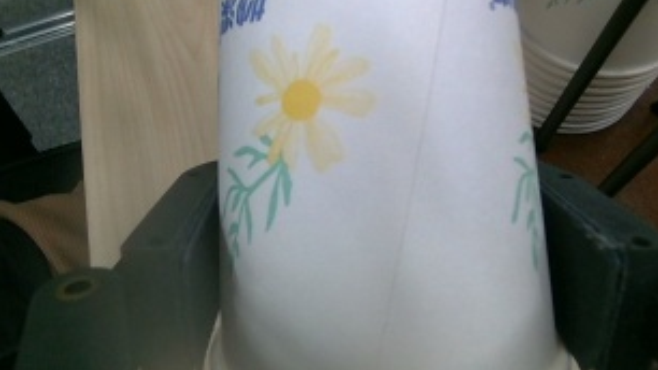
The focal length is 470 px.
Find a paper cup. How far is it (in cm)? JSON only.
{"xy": [388, 325], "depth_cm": 5.7}
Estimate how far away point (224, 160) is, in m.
0.067
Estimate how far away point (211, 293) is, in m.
0.072
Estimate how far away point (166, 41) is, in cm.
28.3
